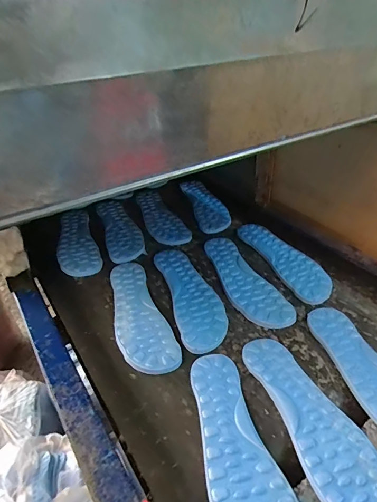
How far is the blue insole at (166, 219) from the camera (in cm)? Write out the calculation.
Edges: (138, 193), (183, 244)
Real size ~ 16.3 cm
Apparent size = sqrt((183 - 138)**2 + (244 - 193)**2) = 68 px
Focal length ~ 360 px
Depth = focal length * real size / apparent size = 360 * 16.3 / 68 = 86.3 cm
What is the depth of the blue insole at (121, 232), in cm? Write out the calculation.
Edges: (112, 200), (129, 262)
Real size ~ 14.6 cm
Apparent size = sqrt((129 - 112)**2 + (262 - 200)**2) = 64 px
Depth = focal length * real size / apparent size = 360 * 14.6 / 64 = 82.1 cm
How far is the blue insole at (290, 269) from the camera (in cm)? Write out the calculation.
Edges: (250, 224), (325, 301)
Real size ~ 21.2 cm
Apparent size = sqrt((325 - 250)**2 + (301 - 224)**2) = 107 px
Depth = focal length * real size / apparent size = 360 * 21.2 / 107 = 71.3 cm
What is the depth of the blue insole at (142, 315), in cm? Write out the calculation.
Edges: (114, 267), (164, 374)
Real size ~ 19.7 cm
Apparent size = sqrt((164 - 114)**2 + (374 - 267)**2) = 118 px
Depth = focal length * real size / apparent size = 360 * 19.7 / 118 = 60.1 cm
